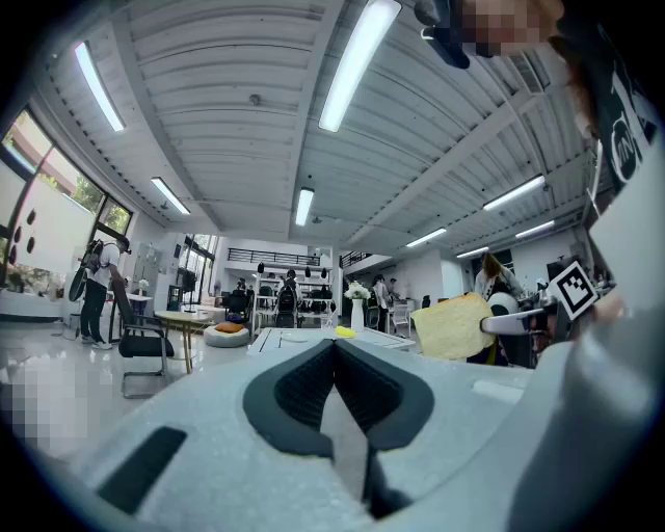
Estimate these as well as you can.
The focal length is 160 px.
the point at 264,312 range from camera ... 3.2 metres.
the point at 458,203–the point at 264,312 distance ... 4.9 metres.
more distant of the point at 196,324 / the point at 270,171 ... The point at 196,324.
